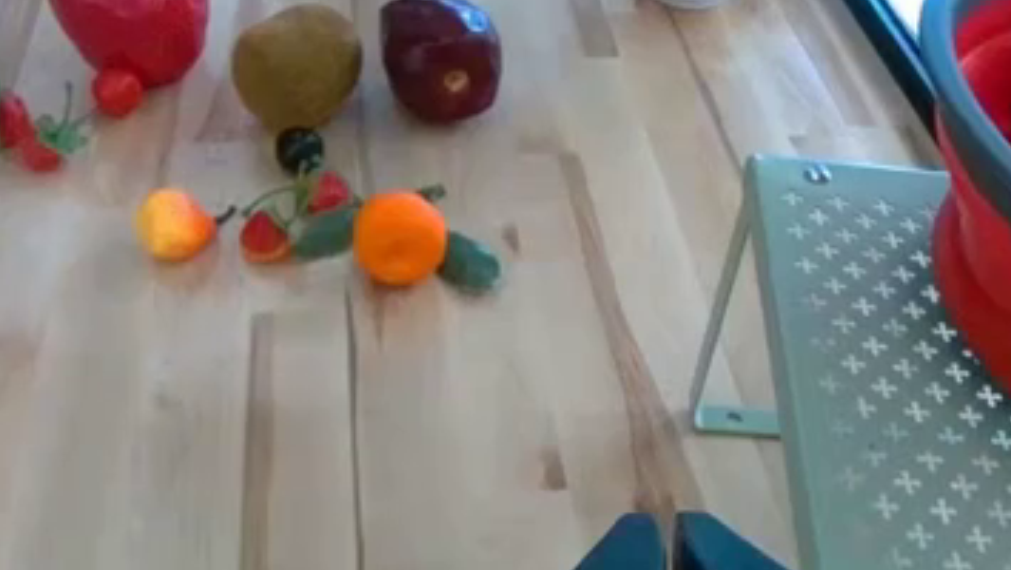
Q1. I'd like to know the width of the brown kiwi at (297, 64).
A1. It's about 69 mm across.

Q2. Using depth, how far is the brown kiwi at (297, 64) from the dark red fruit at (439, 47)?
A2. Estimated: 74 mm.

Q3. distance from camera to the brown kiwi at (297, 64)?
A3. 477 mm.

